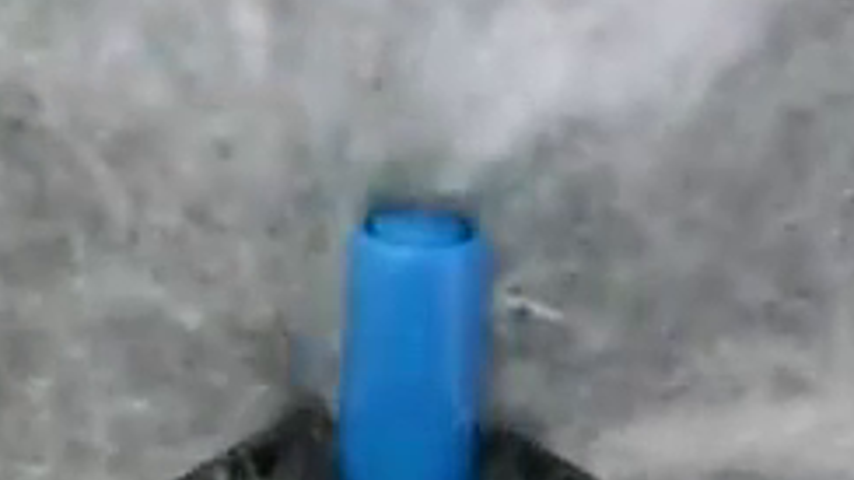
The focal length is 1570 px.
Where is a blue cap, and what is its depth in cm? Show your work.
Position in the image: (421, 268)
Opposite edges: (339, 394), (486, 403)
Size in pixels = √((486 − 339)² + (403 − 394)²) = 147 px
True size ≈ 1.2 cm
Depth = focal length × true size ÷ size in pixels = 1570 × 1.2 ÷ 147 = 12.8 cm
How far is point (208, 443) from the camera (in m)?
0.129
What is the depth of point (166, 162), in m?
0.119
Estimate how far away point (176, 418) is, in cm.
12.8
